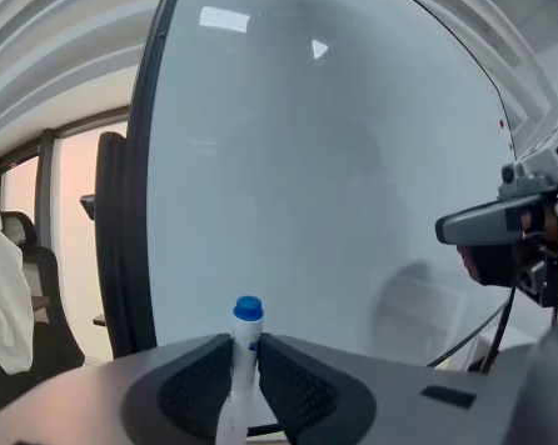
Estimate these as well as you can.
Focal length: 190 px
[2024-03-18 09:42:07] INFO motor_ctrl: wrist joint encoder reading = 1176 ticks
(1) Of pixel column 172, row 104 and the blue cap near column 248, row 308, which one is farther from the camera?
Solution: pixel column 172, row 104
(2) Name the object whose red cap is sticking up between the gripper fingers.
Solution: A marker-like object, but its cap is blue.
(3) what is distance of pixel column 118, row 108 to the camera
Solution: 796 mm
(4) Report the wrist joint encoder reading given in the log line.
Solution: The wrist joint encoder reading is 1176 ticks.
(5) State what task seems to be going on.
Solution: Possibly writing on or handling a marker at a whiteboard.
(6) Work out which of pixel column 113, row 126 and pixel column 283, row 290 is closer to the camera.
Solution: pixel column 283, row 290
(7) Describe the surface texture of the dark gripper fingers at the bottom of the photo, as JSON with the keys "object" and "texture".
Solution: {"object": "gripper fingers", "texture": "ribbed"}
